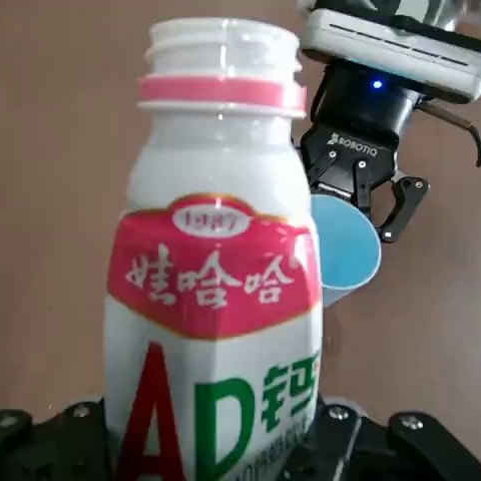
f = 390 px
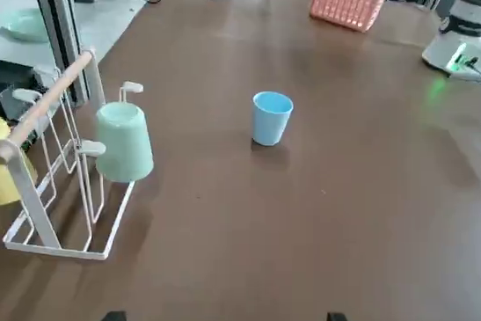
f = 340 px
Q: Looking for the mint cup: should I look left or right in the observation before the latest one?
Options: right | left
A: right
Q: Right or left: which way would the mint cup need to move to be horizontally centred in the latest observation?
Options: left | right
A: right
